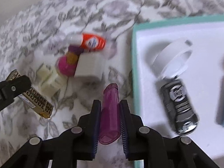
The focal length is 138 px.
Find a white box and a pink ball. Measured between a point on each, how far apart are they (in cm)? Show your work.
White box: pixel (90, 66), depth ≈ 21.3 cm
Pink ball: pixel (65, 66), depth ≈ 22.4 cm
Difference in the image plane ≈ 4.4 cm
Depth difference = 22.4 - 21.3 = 1.1 cm
Total distance = √(difference in the image plane² + depth difference²) = √(4.4² + 1.1²) = 4.5 cm
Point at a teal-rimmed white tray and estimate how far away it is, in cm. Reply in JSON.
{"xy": [195, 18], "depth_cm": 18.3}
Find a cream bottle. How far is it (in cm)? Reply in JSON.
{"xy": [48, 80], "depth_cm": 22.6}
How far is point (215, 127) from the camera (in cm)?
12.9
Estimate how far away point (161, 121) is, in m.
0.162
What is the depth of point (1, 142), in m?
0.235
